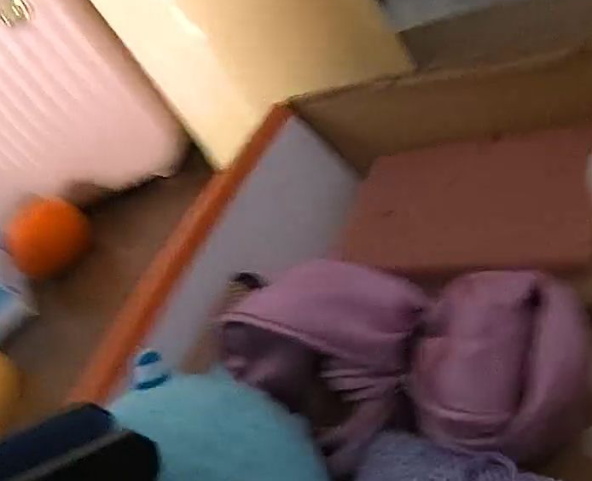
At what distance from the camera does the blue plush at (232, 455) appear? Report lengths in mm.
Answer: 152 millimetres
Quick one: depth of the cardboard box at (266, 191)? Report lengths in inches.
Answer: 9.9 inches
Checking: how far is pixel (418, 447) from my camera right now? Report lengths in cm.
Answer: 15.1 centimetres
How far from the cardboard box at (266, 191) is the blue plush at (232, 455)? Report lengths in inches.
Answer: 4.8 inches
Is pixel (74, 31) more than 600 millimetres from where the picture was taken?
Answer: no
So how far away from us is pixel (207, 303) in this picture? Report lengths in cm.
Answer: 21.8 centimetres
